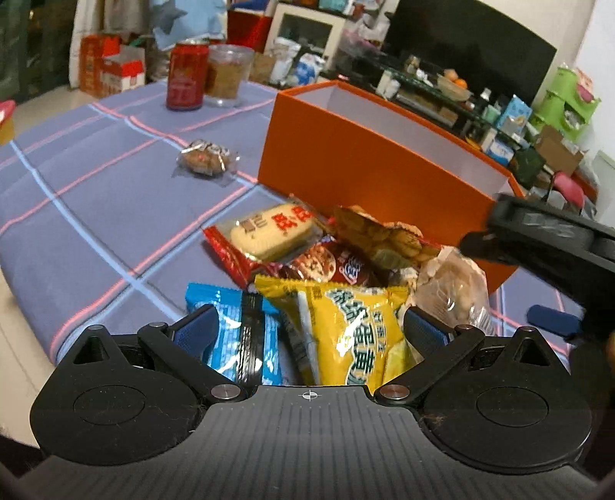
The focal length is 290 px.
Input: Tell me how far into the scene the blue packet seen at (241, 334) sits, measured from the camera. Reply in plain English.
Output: In camera coordinates, the blue packet seen at (241, 334) has a depth of 0.151 m.
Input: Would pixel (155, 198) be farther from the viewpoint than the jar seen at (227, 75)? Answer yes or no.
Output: no
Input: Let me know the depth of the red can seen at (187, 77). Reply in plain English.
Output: The red can seen at (187, 77) lies at roughly 0.360 m from the camera.
